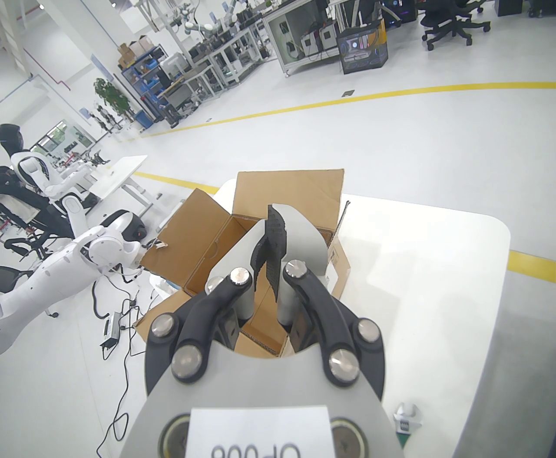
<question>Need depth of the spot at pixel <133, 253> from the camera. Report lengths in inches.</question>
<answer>22.3 inches</answer>
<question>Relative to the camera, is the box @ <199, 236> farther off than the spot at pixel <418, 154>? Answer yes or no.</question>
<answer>No</answer>
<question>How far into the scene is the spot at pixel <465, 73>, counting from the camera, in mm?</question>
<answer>1701 millimetres</answer>
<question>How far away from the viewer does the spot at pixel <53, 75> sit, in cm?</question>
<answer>418.7 centimetres</answer>
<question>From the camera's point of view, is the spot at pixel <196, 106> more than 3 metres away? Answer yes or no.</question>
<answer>Yes</answer>
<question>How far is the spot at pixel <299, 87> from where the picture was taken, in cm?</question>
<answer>308.7 centimetres</answer>
